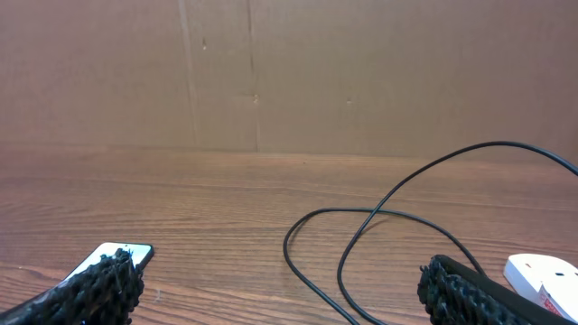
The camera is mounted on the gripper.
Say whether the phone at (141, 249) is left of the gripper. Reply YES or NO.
YES
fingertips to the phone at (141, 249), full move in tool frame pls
182 millimetres left, then 180 millimetres down, then 211 millimetres forward
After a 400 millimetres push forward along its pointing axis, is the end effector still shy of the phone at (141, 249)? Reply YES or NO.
NO
